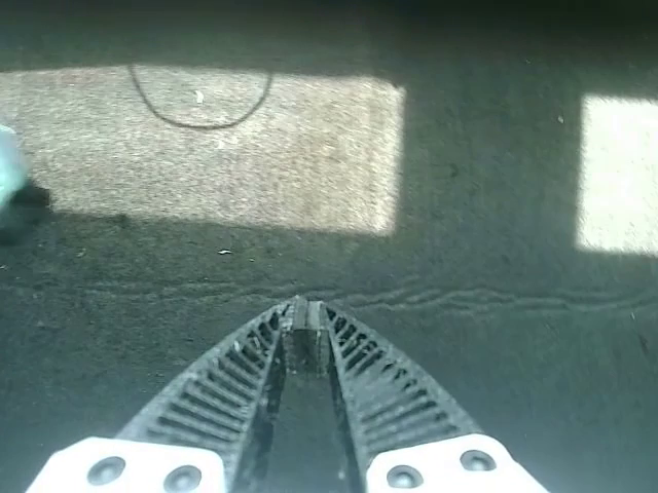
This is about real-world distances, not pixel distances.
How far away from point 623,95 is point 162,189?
0.349 m

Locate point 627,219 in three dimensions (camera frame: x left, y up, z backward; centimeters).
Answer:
(-22.1, 1.4, -34.1)

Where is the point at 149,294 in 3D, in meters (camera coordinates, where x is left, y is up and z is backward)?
(0.113, -0.036, -0.305)

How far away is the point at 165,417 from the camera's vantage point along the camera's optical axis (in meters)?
0.086

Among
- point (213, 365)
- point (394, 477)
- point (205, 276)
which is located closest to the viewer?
point (394, 477)

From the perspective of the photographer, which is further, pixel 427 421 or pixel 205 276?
pixel 205 276

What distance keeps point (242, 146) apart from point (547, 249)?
0.228 meters

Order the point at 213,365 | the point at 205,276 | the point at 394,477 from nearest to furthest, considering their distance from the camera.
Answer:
the point at 394,477 → the point at 213,365 → the point at 205,276

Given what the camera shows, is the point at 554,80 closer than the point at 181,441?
No

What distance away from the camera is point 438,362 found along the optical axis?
0.314m

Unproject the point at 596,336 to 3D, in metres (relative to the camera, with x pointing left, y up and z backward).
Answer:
(-0.190, -0.068, -0.326)

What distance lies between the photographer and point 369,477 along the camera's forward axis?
0.239 feet

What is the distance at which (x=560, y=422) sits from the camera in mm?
313

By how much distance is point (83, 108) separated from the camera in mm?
320

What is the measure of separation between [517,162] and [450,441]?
0.303m

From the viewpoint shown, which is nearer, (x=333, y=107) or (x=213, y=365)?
(x=213, y=365)

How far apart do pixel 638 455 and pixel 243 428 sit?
34.3 centimetres

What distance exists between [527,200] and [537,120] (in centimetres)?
6.2

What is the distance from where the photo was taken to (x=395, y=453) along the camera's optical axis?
7.6 centimetres

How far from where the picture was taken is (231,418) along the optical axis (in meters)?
0.088

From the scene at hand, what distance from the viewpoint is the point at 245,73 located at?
1.095 ft

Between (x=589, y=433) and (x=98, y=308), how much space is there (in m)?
0.334

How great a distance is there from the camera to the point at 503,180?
13.34 inches
